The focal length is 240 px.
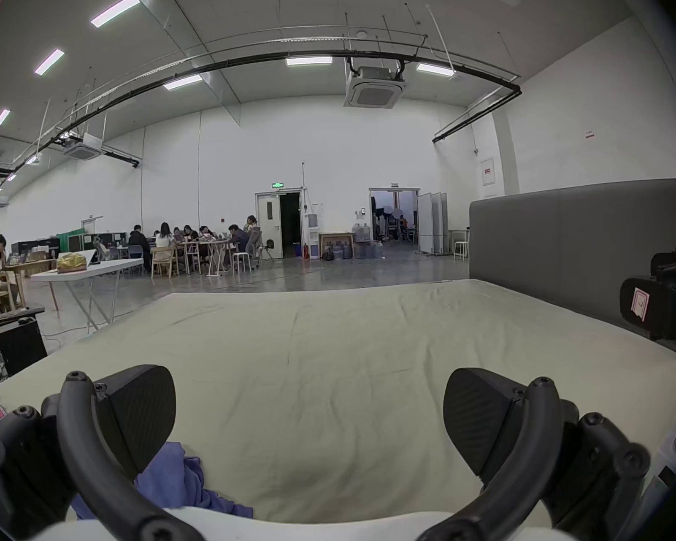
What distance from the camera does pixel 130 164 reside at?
19.780 feet

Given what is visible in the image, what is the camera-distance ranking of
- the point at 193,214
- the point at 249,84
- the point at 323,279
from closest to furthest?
the point at 323,279 < the point at 249,84 < the point at 193,214

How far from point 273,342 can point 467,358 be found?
57.8cm

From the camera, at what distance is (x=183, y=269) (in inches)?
202.16

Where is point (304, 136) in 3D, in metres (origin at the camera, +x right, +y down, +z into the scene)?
(-0.993, -4.271, 6.835)

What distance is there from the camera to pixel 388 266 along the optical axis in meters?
5.70

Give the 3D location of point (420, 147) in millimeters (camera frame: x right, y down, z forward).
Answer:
(2960, -4158, 7304)

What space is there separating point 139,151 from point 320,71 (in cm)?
708.0

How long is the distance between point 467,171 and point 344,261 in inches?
228.91

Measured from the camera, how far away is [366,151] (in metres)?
7.15

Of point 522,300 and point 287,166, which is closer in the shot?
point 522,300

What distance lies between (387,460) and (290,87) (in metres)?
8.34

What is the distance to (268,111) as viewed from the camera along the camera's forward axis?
6.50 m

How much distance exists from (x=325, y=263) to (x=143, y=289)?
14.399 ft

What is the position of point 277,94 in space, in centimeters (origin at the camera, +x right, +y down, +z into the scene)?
(-184.6, -571.1, 620.1)

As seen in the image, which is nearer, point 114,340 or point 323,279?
point 114,340

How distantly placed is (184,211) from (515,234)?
848.3 centimetres

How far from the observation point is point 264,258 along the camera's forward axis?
7.24m

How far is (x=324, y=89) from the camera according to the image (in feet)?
20.33

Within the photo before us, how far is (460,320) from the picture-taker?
0.83 meters

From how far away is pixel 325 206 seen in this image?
7.31 meters

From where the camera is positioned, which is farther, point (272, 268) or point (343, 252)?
point (343, 252)

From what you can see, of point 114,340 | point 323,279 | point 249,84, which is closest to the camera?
point 114,340
